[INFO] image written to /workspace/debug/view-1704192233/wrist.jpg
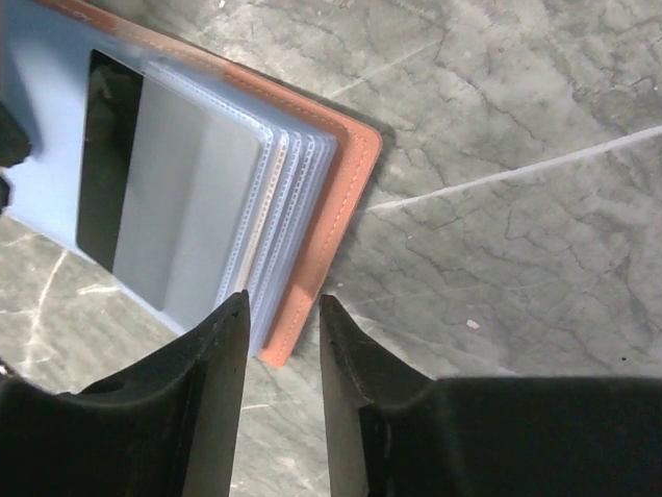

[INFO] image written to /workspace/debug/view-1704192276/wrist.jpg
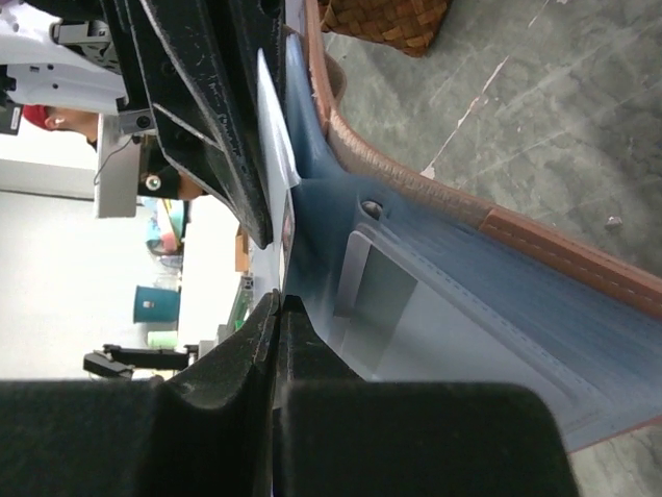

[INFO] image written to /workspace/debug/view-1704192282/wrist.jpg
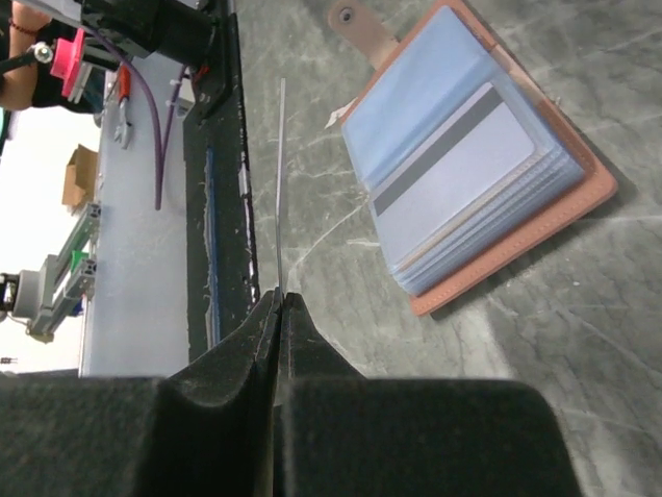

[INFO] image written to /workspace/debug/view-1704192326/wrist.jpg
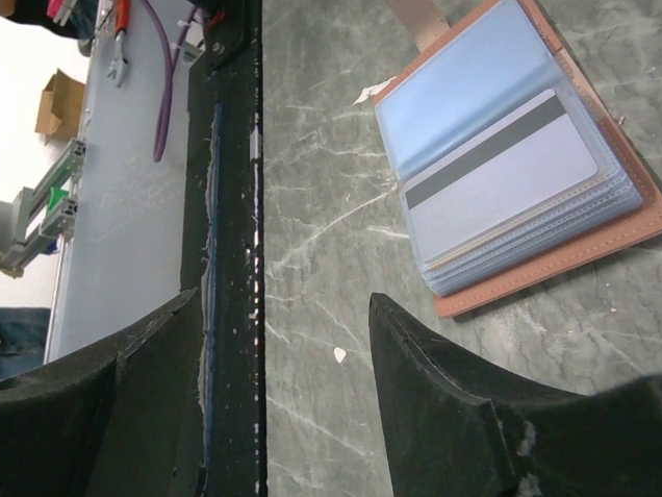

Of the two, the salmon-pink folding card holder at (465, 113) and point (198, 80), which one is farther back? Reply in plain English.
In this photo, of the salmon-pink folding card holder at (465, 113) and point (198, 80), the more distant one is point (198, 80).
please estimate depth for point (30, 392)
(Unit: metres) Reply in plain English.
Along the camera's viewing axis, point (30, 392) is 0.065 m out.
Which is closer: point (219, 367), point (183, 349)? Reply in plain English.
Point (219, 367) and point (183, 349) differ in depth, and the closer of them is point (183, 349).
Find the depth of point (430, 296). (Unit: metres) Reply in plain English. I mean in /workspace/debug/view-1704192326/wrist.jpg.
The distance from the camera to point (430, 296) comes out to 0.249 m.
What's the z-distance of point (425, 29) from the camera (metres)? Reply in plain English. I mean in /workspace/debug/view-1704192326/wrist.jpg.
Seen from the camera, point (425, 29) lies at a depth of 0.286 m.
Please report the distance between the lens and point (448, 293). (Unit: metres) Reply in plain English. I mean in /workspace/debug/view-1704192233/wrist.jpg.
The range from the camera to point (448, 293) is 0.158 m.
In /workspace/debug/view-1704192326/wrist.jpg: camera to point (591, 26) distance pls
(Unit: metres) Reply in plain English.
The camera is separated from point (591, 26) by 0.220 m.
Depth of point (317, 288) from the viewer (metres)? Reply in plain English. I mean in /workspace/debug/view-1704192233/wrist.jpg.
The depth at point (317, 288) is 0.169 m.
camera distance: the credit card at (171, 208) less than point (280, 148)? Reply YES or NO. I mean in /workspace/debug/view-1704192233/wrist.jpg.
NO
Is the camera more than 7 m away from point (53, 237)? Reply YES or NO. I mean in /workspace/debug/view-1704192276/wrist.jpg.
NO
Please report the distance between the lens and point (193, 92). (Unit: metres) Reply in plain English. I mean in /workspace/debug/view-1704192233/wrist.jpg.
The depth of point (193, 92) is 0.136 m.
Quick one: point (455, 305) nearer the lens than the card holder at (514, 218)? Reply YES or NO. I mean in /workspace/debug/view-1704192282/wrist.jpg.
NO
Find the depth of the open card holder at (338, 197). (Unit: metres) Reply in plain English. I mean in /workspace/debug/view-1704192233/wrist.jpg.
The depth at the open card holder at (338, 197) is 0.151 m.
